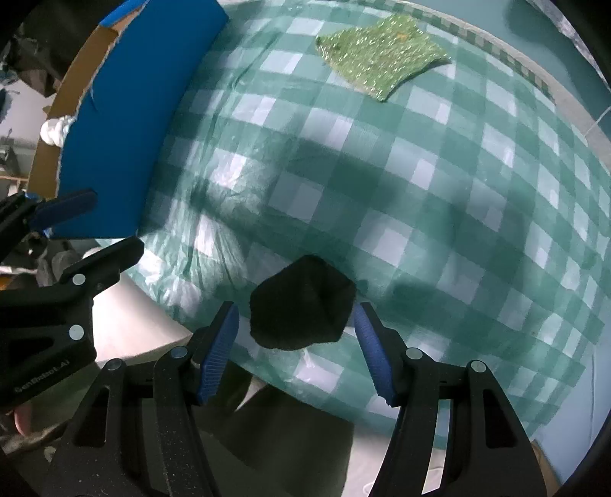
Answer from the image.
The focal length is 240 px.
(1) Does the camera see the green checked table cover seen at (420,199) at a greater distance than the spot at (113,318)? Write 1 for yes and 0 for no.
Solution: 0
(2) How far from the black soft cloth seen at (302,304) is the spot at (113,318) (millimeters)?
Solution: 853 mm
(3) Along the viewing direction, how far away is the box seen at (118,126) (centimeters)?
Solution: 14.3 cm
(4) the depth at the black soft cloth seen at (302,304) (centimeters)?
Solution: 12.9 cm
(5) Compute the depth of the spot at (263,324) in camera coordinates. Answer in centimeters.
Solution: 13.5 cm
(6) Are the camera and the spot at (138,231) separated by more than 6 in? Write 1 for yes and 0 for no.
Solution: 1
